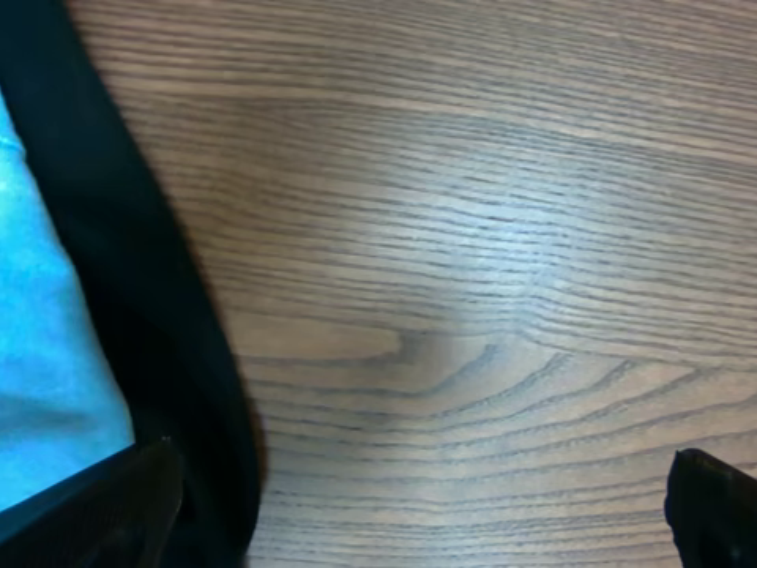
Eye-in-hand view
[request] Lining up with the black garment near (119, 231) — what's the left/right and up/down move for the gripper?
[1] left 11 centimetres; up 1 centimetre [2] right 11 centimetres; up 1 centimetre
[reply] [1]
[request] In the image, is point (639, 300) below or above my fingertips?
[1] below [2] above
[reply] [2]
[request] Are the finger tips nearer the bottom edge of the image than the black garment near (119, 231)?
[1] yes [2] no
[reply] [1]
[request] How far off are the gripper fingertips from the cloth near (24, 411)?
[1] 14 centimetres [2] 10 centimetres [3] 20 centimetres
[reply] [1]
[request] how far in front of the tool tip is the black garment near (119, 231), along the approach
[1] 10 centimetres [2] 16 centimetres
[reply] [1]
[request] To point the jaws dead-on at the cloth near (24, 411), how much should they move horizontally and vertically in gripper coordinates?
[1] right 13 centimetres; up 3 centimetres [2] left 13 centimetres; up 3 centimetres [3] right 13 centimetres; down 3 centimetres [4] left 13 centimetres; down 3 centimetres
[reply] [4]
